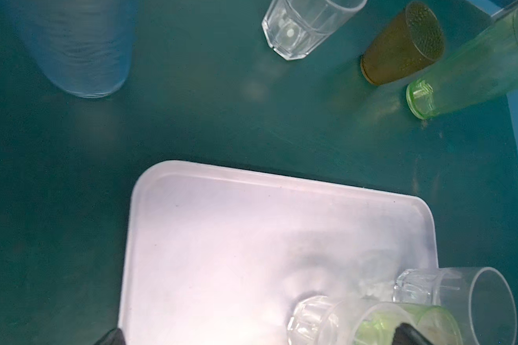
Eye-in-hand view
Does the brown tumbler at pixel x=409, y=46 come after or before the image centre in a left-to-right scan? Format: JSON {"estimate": "after"}
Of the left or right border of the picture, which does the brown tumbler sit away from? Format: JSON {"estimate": "left"}
